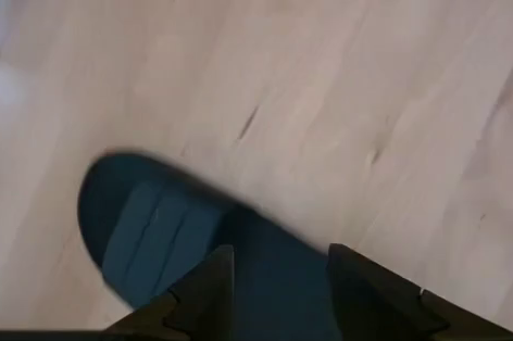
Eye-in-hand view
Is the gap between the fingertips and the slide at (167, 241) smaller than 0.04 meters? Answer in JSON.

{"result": false}

